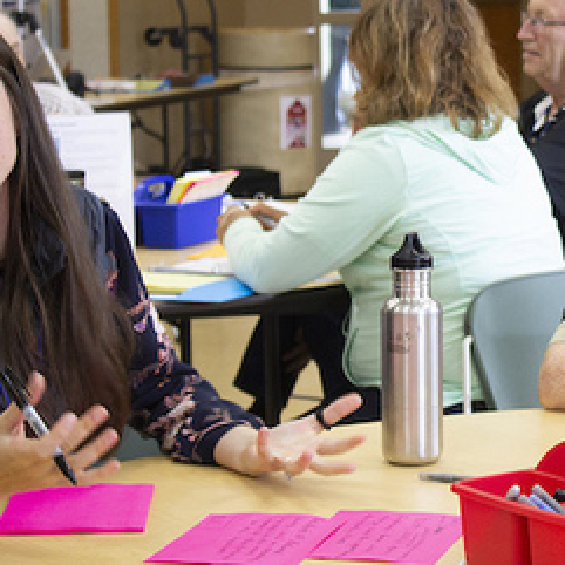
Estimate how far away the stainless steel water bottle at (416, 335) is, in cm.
155.1
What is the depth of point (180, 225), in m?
3.24
